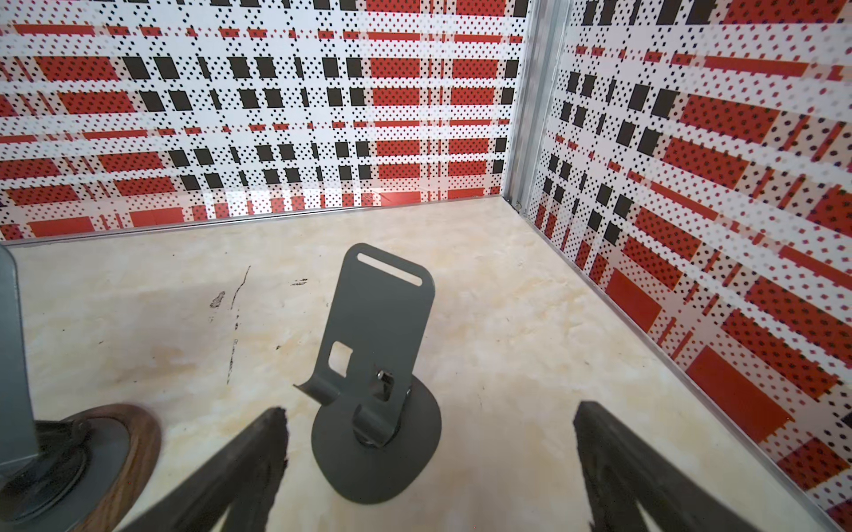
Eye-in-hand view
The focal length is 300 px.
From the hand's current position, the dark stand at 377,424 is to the left.
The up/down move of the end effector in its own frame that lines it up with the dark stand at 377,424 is 5.0 cm down.
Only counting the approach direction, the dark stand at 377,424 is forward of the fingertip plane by 3.8 cm.
